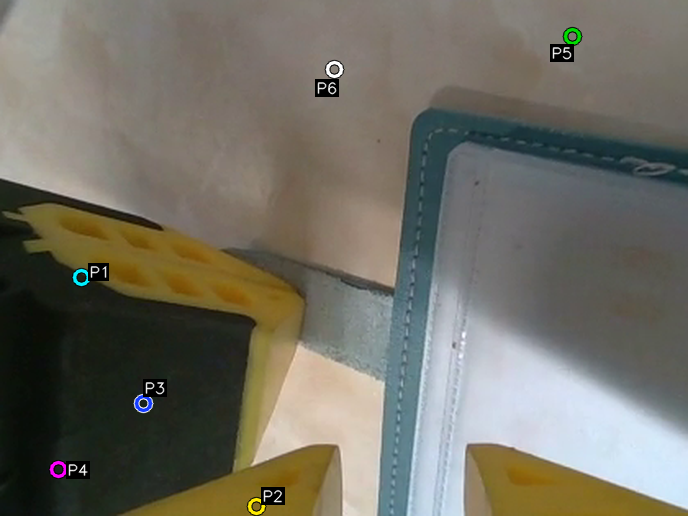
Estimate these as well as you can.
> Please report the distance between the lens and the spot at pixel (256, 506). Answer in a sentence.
The distance between the lens and the spot at pixel (256, 506) is 7.4cm.
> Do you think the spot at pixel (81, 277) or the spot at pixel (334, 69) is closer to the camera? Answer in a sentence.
Of the spot at pixel (81, 277) and the spot at pixel (334, 69), the shallower in depth is the spot at pixel (81, 277).
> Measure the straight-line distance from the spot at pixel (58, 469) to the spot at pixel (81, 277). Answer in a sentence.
The spot at pixel (58, 469) and the spot at pixel (81, 277) are 3.0cm apart.
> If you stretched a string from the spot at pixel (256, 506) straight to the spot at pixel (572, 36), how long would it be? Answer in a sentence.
The real-world distance between the spot at pixel (256, 506) and the spot at pixel (572, 36) is approximately 8.5cm.
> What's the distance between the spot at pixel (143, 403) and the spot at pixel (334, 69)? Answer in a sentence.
A straight line from the spot at pixel (143, 403) to the spot at pixel (334, 69) would be 7.4cm long.
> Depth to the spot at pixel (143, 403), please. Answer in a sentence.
From the lens, the spot at pixel (143, 403) is about 10.8cm away.
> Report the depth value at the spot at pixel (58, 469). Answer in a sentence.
The camera is separated from the spot at pixel (58, 469) by 10.4cm.
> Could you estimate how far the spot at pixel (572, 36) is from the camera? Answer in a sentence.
From where the picture was taken, the spot at pixel (572, 36) is about 10.3cm away.
